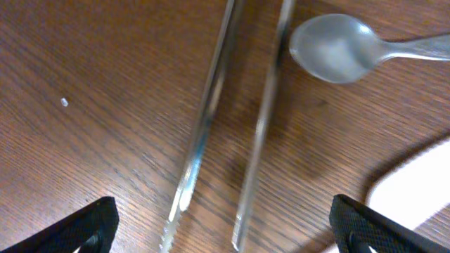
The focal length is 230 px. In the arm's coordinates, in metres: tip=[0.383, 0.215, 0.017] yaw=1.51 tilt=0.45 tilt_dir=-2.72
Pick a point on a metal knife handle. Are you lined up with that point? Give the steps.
Metal knife handle: pixel (250, 182)
Where the gripper would land: (235, 187)
Gap right in the picture ~ 0.009 m
Gap up in the picture ~ 0.003 m
Picture right, in the arm's axes = (cos(yaw), sin(yaw)) = (cos(1.51), sin(1.51)) = (0.061, 0.998)
Picture up, in the arm's axes = (-sin(yaw), cos(yaw)) = (-0.998, 0.061)
Move = gap right * picture right + gap up * picture up = 0.009 * (0.061, 0.998) + 0.003 * (-0.998, 0.061) = (-0.002, 0.009) m
Goal = tip + move = (0.383, 0.215) + (-0.002, 0.009) = (0.381, 0.224) m
Length of the move = sqrt((-0.002)**2 + 0.009**2) = 0.009 m
Lined up (within 0.02 m)? 0.009 < 0.02, so yes
